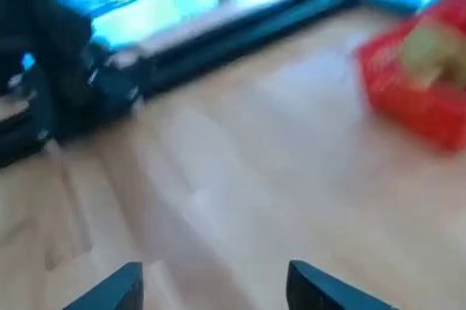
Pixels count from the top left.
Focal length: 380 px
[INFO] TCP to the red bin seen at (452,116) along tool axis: 17 cm.
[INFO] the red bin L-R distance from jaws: Right by 18 cm.
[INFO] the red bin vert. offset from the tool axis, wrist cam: Up by 3 cm.
